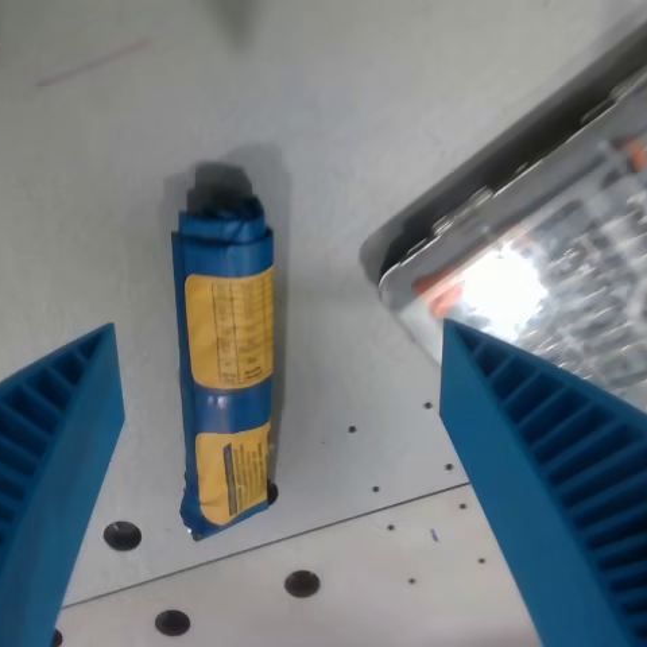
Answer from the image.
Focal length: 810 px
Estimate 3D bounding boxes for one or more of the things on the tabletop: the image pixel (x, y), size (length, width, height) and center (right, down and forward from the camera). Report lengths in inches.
- blue rolled package: [223, 258], [5.8, 1.5, 1.2], [-1.6, 0.8, 13.3] in

